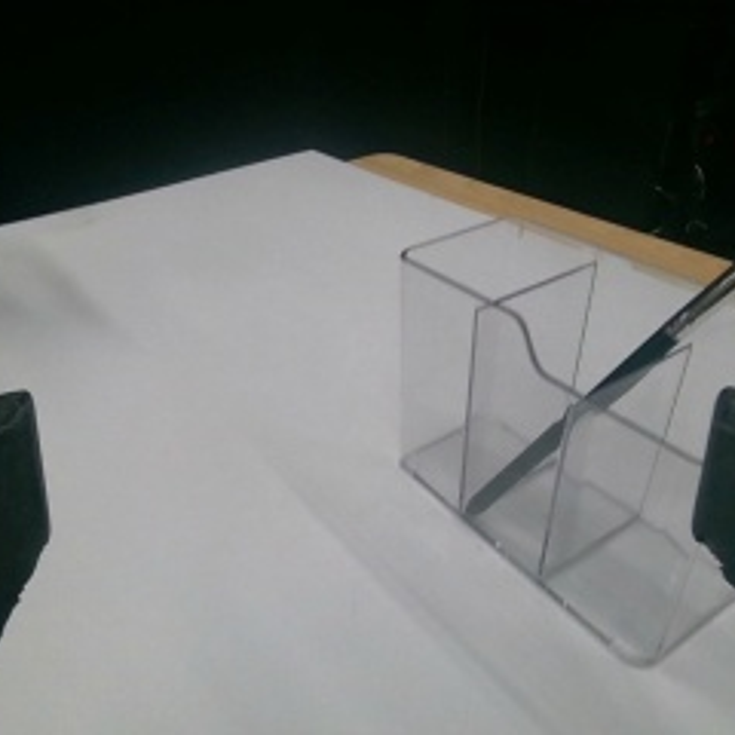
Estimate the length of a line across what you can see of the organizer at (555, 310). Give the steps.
Actual size ≈ 11.7 cm
Opposite edges: (526, 575), (638, 267)
Size in pixels = √((638 - 526)² + (575 - 267)²) = 328 px
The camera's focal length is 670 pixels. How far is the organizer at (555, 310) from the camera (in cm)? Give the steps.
Depth = focal length · actual size / size in pixels = 670 · 11.7 / 328 = 23.9 cm
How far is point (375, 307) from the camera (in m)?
0.426
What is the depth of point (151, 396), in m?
0.357
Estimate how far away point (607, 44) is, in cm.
140.8
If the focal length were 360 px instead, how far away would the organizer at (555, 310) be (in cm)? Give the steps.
Depth = focal length · actual size / size in pixels = 360 · 11.7 / 328 = 12.8 cm
